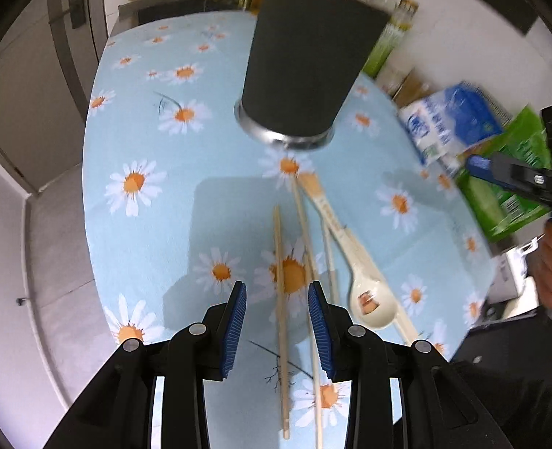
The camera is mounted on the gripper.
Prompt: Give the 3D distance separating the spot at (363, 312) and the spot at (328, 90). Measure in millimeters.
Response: about 191 millimeters

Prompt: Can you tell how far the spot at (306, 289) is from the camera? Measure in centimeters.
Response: about 16.9 centimeters

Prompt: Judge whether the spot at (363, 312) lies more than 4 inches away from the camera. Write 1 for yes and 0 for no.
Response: 1

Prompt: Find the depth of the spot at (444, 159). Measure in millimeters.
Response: about 282 millimeters

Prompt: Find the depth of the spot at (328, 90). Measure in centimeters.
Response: about 16.7 centimeters

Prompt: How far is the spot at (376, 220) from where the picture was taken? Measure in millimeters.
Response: about 211 millimeters

